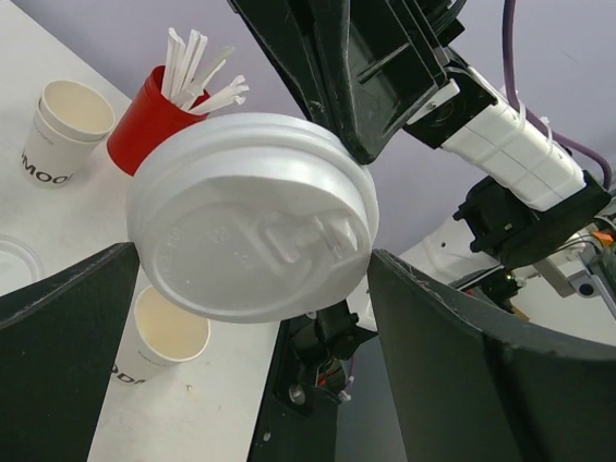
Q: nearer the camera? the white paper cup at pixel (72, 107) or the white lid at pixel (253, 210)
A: The white lid
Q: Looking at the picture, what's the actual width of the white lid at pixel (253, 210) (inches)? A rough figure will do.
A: Approx. 3 inches
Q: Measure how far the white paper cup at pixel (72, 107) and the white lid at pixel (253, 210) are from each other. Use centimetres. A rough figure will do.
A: Approx. 50 centimetres
